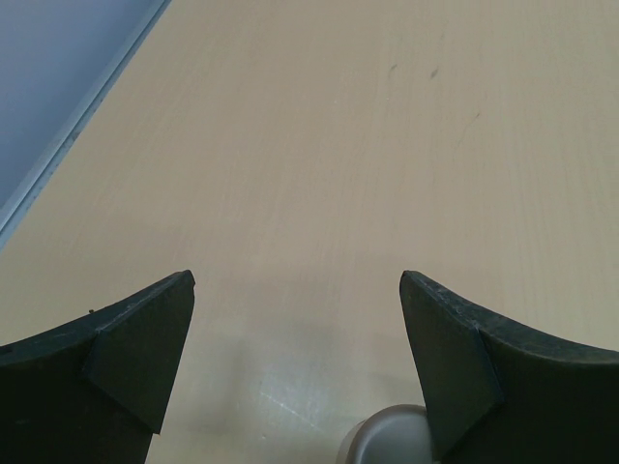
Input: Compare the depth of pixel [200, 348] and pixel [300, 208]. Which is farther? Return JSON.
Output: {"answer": "pixel [300, 208]"}
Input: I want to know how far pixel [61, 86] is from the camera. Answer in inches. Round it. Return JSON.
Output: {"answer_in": 12}
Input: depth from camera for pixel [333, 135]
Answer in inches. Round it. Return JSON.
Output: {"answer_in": 11}
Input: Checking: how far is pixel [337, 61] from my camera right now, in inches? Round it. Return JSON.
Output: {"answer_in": 12}
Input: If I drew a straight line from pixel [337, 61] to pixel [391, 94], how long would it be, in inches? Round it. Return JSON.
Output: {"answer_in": 2}
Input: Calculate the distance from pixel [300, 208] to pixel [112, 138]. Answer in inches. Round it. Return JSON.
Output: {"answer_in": 6}
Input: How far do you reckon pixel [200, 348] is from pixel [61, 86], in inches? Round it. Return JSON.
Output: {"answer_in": 10}
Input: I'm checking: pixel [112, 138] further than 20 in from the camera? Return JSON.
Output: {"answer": false}
